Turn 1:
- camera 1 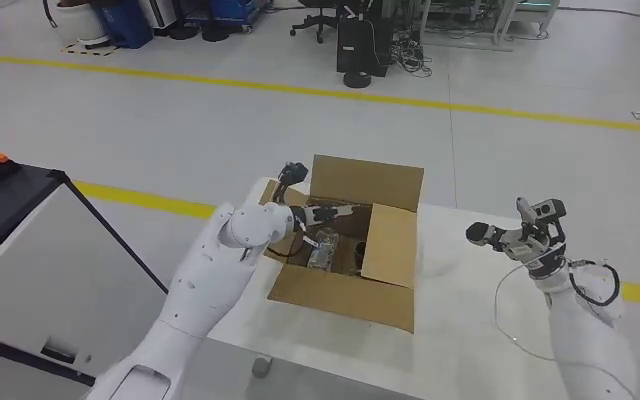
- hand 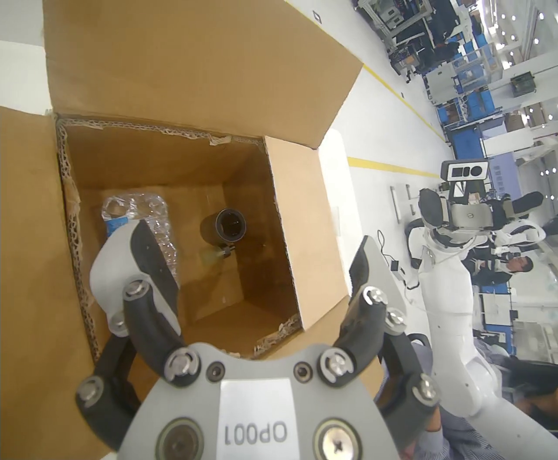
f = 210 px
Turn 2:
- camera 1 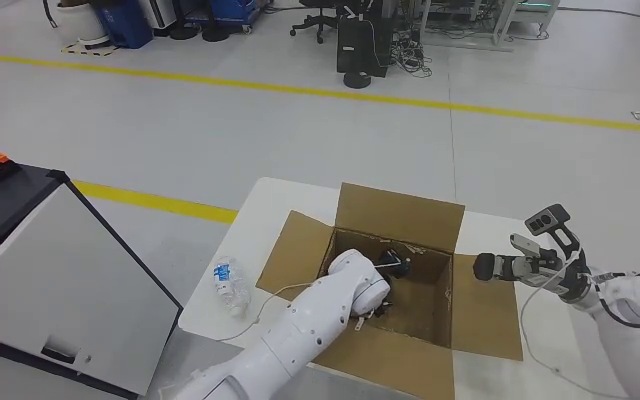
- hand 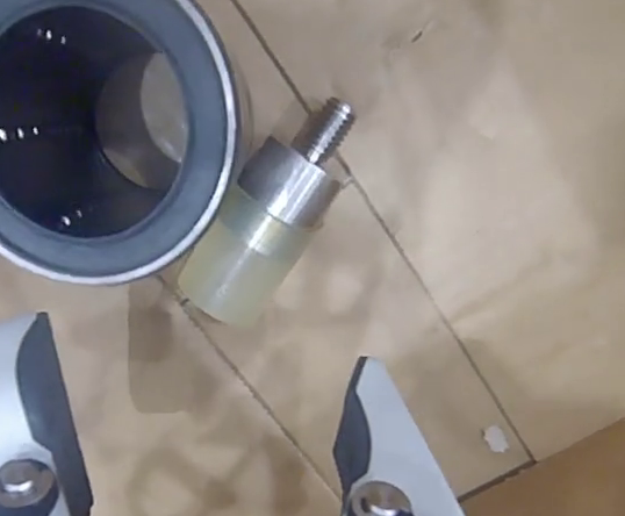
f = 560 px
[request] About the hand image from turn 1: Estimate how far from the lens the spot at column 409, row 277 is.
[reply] 2.73 m from the camera.
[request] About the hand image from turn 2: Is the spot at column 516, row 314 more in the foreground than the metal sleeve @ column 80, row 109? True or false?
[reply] false
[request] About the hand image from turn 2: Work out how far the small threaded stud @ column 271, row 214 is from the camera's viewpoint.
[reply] Close to 0.14 m.
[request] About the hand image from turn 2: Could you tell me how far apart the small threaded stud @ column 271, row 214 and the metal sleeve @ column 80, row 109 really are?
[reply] Best guess: 0.06 m.
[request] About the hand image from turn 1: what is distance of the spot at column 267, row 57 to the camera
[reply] 0.18 m, roughly.
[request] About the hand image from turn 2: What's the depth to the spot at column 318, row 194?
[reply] It's 0.14 m away.
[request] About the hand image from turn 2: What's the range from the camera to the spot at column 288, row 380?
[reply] 0.17 m or so.
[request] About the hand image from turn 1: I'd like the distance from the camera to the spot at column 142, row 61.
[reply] It's roughly 0.14 m from the lens.
